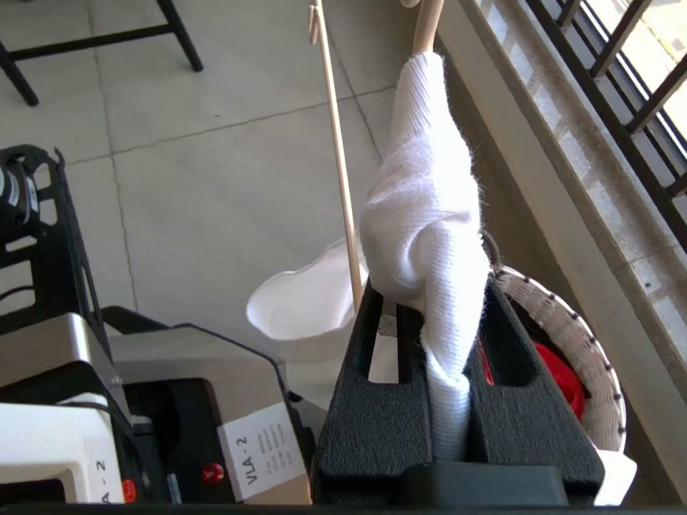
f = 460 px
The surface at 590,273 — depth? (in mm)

812mm.

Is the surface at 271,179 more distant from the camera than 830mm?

Yes.

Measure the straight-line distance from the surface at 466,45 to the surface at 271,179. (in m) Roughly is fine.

0.55m.

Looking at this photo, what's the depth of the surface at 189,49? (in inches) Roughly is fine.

47in.

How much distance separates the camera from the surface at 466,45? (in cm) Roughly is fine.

105cm.

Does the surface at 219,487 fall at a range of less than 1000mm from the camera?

Yes.

